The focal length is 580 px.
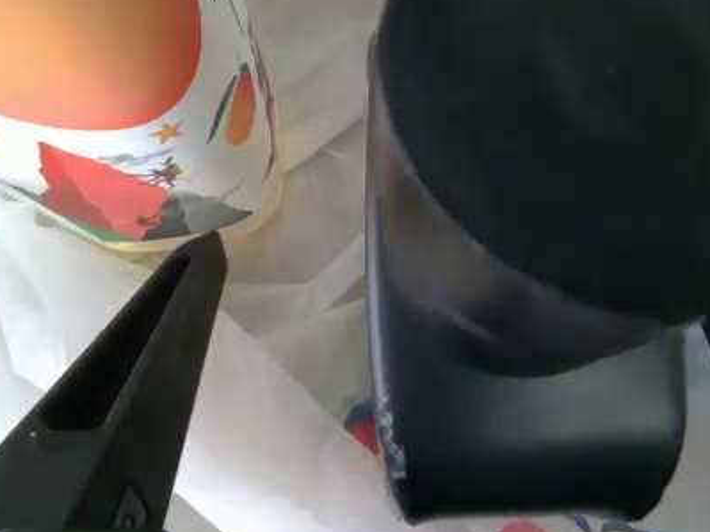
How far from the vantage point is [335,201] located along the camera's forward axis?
6.72 inches

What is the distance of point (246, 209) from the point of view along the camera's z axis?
147 millimetres

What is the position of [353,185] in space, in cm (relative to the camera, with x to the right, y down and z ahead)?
(0.0, -2.4, 17.2)

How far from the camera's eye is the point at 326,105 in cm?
17.5

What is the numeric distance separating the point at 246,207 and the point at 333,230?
31 millimetres

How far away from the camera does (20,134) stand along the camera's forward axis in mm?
98

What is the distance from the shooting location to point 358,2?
179 mm

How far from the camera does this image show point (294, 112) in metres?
0.174

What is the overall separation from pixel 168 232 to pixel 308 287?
0.142 ft

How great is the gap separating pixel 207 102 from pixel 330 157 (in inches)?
2.65

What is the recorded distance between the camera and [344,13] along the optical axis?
0.179 meters

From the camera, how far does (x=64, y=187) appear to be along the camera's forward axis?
0.376 feet

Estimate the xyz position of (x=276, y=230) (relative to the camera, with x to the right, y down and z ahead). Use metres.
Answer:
(-0.022, -0.010, 0.168)

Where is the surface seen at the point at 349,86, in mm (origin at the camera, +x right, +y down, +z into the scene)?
(-1, -54, 176)

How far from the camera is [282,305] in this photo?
16.3 centimetres
